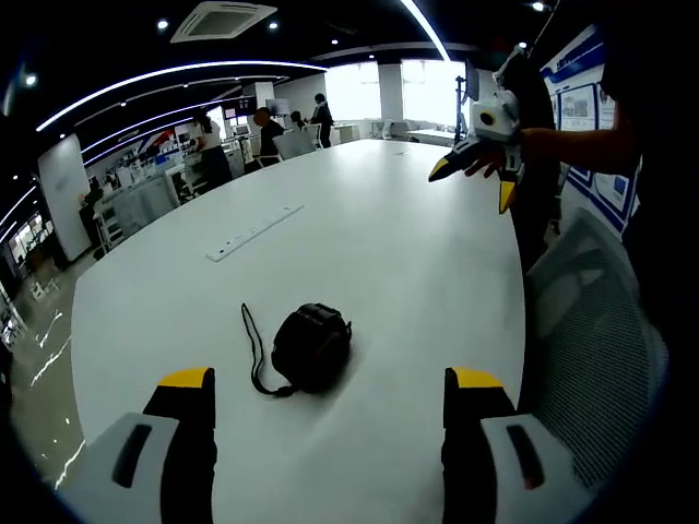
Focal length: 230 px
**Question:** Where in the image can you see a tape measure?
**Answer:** (311, 345)

